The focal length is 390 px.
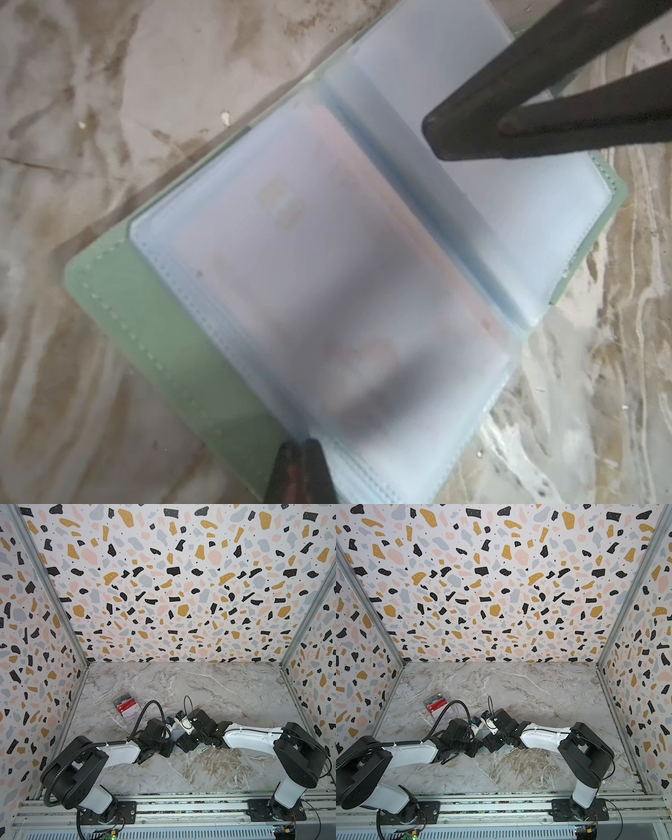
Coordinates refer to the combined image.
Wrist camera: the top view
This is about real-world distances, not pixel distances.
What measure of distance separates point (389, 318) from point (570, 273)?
7.5 centimetres

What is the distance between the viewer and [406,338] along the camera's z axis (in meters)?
0.109

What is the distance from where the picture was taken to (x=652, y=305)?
0.541 feet

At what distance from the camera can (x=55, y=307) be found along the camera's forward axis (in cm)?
8.4

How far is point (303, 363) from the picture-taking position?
0.097m

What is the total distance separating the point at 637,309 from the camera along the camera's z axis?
0.161 m

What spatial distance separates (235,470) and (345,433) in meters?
0.028

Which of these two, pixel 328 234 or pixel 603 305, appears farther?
pixel 603 305

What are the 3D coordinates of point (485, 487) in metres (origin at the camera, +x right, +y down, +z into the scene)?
(0.044, 0.066, 0.123)

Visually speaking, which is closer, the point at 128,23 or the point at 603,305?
the point at 128,23

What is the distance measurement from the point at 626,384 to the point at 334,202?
0.420 ft

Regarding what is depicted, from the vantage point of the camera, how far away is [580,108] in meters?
0.089

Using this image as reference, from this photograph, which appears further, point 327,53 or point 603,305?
point 603,305

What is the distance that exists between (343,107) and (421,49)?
0.114 feet

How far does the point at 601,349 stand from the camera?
0.151 metres

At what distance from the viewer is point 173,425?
91mm

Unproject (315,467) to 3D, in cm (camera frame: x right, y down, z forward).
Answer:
(-0.5, 4.3, 8.4)
